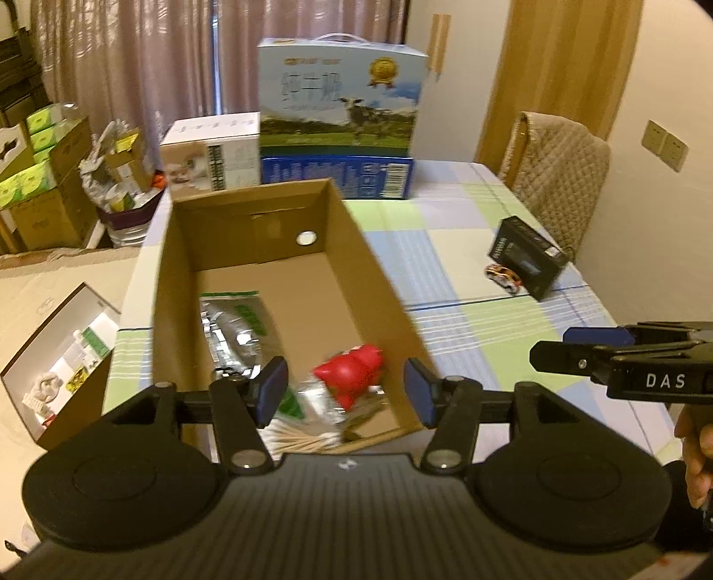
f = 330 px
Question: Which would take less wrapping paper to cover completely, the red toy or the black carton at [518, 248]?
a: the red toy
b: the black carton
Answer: a: the red toy

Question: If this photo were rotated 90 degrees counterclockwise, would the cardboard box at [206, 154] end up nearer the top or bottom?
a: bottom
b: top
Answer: a: bottom

